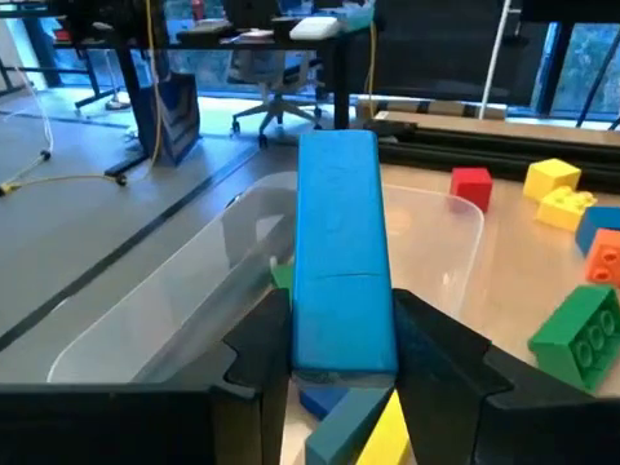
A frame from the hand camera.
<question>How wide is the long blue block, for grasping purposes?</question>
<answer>23 mm</answer>
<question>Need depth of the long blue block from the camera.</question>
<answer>107 mm</answer>
